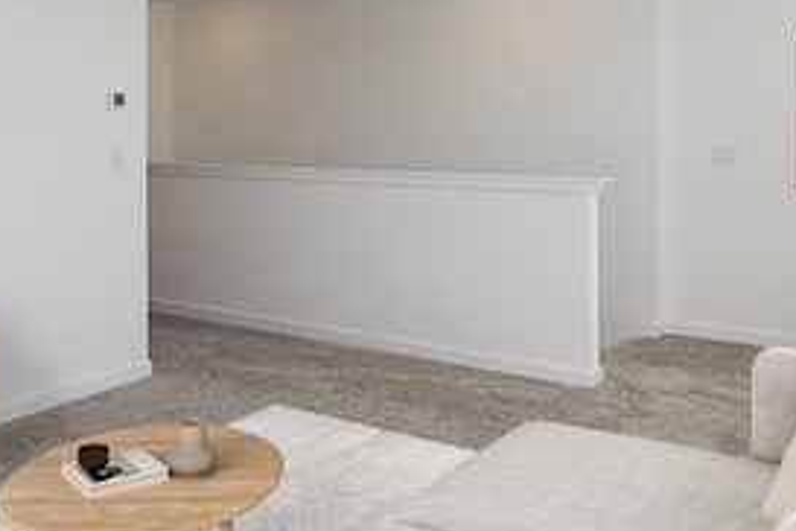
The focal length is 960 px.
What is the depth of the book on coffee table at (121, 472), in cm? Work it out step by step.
Edges: (65, 481), (162, 460)
Physical size: about 26.7 cm
Apparent size = sqrt((162 - 65)^2 + (481 - 460)^2) = 99 px
Distance = focal length * physical size / apparent size = 960 * 26.7 / 99 = 258.9 cm
